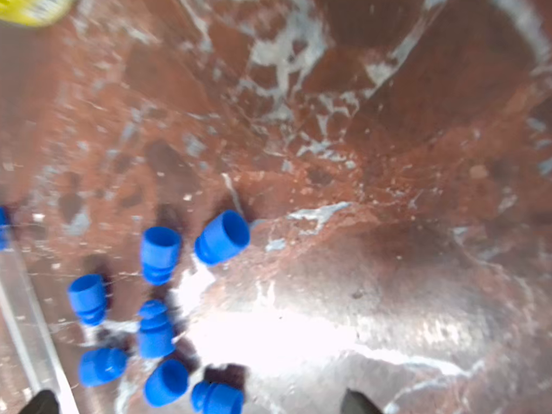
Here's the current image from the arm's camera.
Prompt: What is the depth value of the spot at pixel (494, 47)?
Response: 4.7 inches

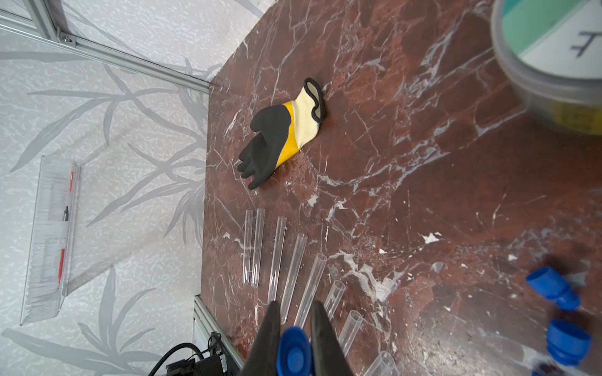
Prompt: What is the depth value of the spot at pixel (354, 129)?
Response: 10.2 inches

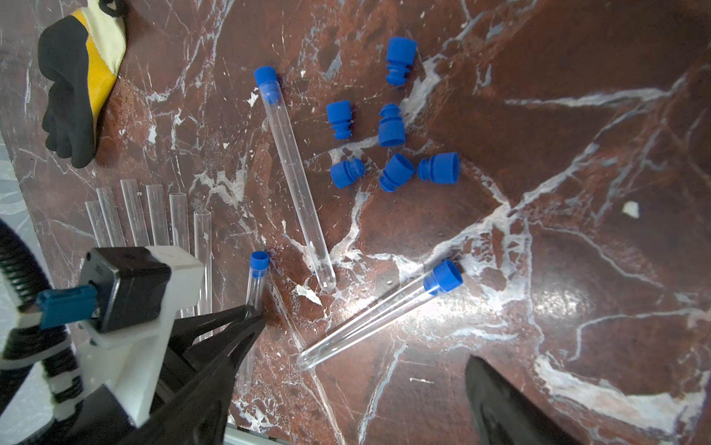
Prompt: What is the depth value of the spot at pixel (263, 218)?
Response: 8.8 inches

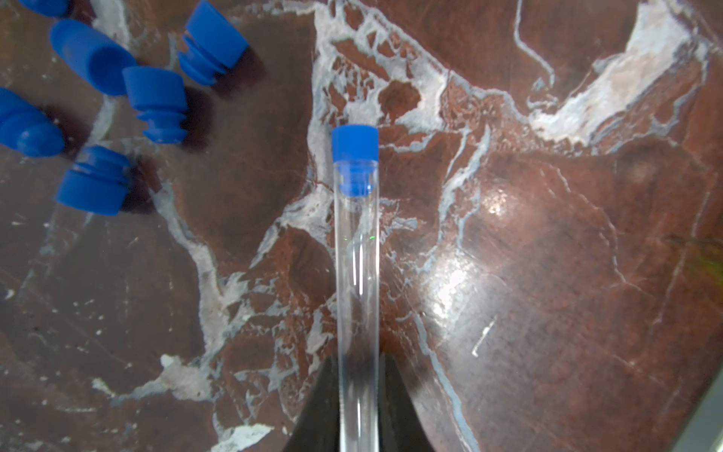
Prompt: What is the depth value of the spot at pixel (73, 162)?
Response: 3.7 inches

